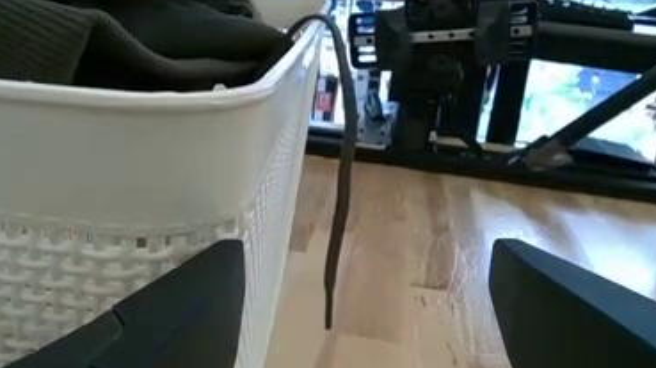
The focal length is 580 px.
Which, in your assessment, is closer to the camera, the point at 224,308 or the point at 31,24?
the point at 224,308

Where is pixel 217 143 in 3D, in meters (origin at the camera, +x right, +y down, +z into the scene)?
(-0.023, -0.008, 0.117)

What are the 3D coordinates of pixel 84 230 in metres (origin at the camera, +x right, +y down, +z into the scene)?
(-0.053, 0.010, 0.123)

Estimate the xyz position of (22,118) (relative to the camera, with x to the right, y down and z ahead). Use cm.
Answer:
(-6.2, -1.3, 11.2)

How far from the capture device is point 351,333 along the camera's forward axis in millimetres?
391

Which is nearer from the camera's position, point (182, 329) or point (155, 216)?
point (182, 329)

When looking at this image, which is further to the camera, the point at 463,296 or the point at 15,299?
the point at 463,296

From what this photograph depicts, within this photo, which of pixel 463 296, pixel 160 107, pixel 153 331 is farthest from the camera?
pixel 463 296

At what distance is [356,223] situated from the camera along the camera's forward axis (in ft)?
1.802

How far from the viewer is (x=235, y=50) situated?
0.194 m

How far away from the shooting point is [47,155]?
0.115 meters

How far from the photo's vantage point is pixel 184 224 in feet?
0.404

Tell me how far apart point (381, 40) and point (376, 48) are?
11mm

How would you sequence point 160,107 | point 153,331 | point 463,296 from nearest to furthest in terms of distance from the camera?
1. point 153,331
2. point 160,107
3. point 463,296

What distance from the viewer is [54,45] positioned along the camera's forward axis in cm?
14.3

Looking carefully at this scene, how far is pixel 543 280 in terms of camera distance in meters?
0.085

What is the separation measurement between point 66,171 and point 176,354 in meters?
0.063

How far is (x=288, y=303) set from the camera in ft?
1.360

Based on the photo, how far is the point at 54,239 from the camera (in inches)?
4.90

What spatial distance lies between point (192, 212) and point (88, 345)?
0.059 meters

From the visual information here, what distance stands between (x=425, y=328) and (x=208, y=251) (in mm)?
334

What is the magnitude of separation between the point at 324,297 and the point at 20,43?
0.316 metres

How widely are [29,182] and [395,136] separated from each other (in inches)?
24.45
